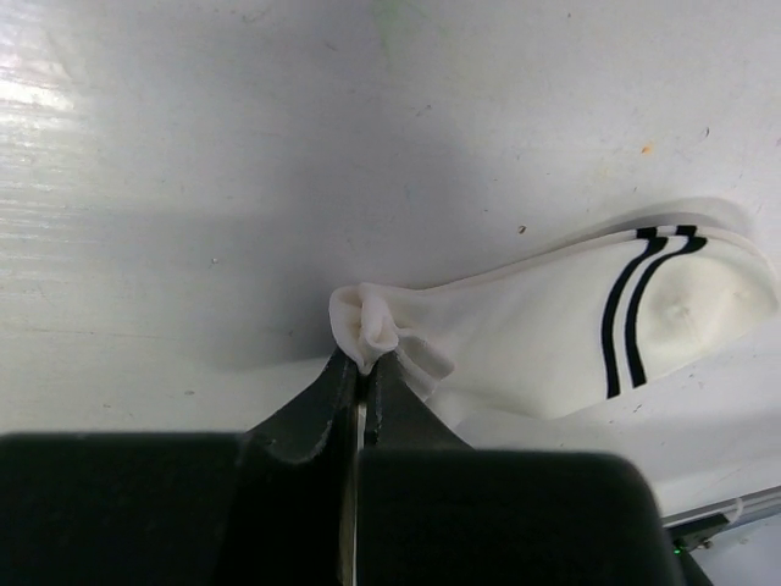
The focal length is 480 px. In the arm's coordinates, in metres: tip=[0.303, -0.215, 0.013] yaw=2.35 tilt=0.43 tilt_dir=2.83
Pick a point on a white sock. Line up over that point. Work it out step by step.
White sock: at (543, 336)
Where the gripper would land: (364, 341)
Error right in the picture ≈ 0.069 m
Error up in the picture ≈ -0.017 m
Picture right, in the arm's axes = (cos(yaw), sin(yaw)) = (cos(2.35), sin(2.35)) = (-0.703, 0.711)
Picture up, in the arm's axes = (-sin(yaw), cos(yaw)) = (-0.711, -0.703)
Move = error right × picture right + error up × picture up = 0.069 × (-0.703, 0.711) + (-0.017) × (-0.711, -0.703) = (-0.036, 0.061) m
Goal = tip + move = (0.303, -0.215) + (-0.036, 0.061) = (0.267, -0.154) m
Length of the move = √((-0.036)² + 0.061²) = 0.071 m
Lined up before the move (within 0.02 m)? 0.071 ≥ 0.02, so no
